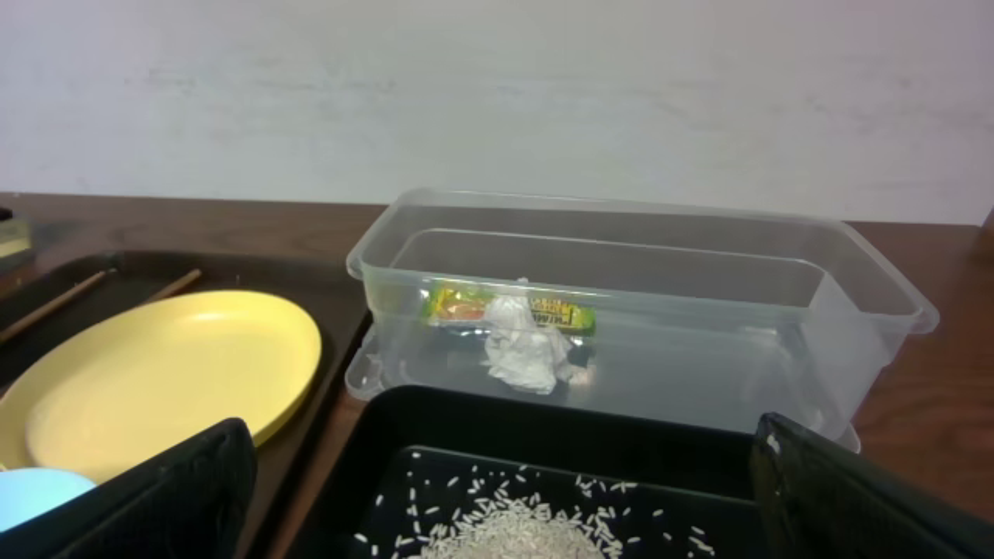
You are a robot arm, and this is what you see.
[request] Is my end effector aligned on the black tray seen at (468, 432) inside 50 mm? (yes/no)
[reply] no
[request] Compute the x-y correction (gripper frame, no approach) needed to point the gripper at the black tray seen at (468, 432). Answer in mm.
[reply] left: 15 mm / down: 128 mm
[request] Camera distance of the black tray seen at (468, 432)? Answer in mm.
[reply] about 287 mm
